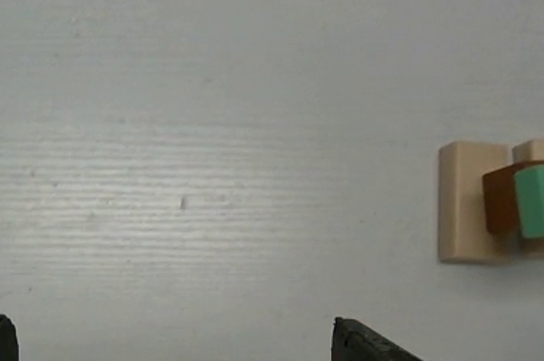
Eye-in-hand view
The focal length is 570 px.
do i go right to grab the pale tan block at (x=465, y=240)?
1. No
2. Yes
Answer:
2. Yes
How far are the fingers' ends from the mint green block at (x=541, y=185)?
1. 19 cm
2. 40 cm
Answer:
1. 19 cm
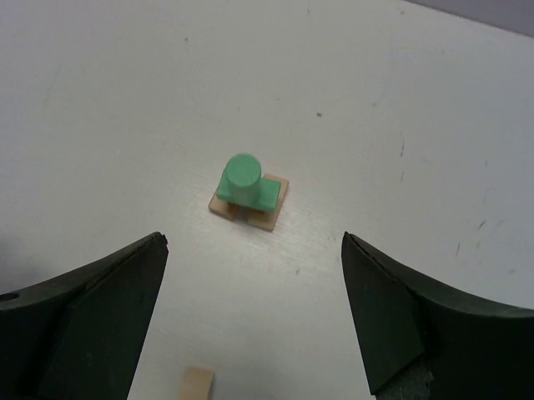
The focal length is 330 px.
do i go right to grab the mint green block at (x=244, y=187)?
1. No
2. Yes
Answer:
1. No
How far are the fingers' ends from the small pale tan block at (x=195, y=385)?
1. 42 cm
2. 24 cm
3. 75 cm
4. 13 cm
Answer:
2. 24 cm
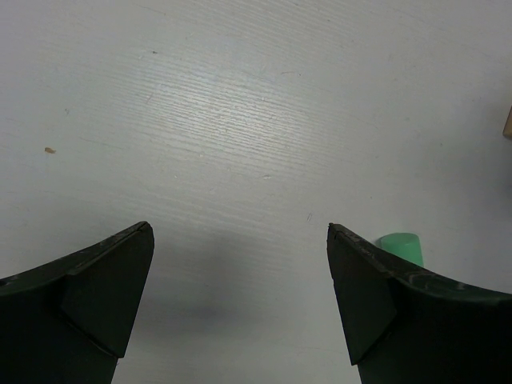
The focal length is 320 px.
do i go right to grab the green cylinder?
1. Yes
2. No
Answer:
1. Yes
